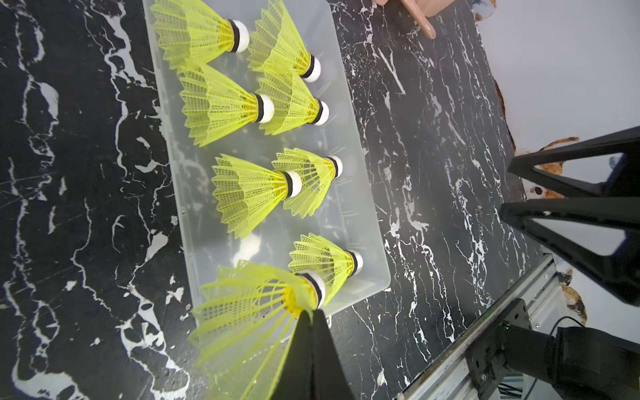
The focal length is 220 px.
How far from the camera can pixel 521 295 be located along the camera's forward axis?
444 millimetres

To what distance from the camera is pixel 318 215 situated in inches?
10.10

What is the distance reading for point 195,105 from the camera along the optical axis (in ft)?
0.589

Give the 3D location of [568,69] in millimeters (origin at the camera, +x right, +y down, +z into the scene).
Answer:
(534, -246, 466)

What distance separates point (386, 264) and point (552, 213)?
0.408 feet

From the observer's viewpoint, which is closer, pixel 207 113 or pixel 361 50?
pixel 207 113

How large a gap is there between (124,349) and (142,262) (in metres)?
0.059

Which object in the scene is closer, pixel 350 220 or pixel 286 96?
pixel 286 96

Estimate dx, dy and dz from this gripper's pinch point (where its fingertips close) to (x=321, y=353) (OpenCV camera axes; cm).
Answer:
(0.3, -0.5, -2.6)

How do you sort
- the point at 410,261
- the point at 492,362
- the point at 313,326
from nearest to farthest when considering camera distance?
1. the point at 313,326
2. the point at 410,261
3. the point at 492,362

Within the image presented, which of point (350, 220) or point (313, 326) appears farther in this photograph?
point (350, 220)

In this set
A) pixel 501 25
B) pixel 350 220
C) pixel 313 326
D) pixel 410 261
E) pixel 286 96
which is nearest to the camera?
pixel 313 326

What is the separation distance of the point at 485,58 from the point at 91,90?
0.722 metres

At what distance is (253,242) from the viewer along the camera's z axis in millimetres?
219

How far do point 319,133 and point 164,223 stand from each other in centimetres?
18.3

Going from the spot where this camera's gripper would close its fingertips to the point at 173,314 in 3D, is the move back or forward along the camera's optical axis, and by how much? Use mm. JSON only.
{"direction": "forward", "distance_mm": 88}

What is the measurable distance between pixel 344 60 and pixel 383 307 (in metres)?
0.316

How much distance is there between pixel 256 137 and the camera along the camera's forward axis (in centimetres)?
23.6

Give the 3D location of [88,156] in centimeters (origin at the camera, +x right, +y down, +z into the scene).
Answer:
(-17.5, -2.8, 17.4)

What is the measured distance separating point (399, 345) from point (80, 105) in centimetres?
39.9

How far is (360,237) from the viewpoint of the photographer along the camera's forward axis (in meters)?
0.246

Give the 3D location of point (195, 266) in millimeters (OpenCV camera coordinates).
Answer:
(-101, 58, 193)

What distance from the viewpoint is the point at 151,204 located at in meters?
0.188

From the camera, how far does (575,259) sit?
14.6cm

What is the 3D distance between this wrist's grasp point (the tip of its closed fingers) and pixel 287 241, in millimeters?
142

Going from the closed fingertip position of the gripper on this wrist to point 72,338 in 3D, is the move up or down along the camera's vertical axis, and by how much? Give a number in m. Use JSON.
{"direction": "down", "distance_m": 0.043}

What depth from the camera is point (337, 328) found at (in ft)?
0.818
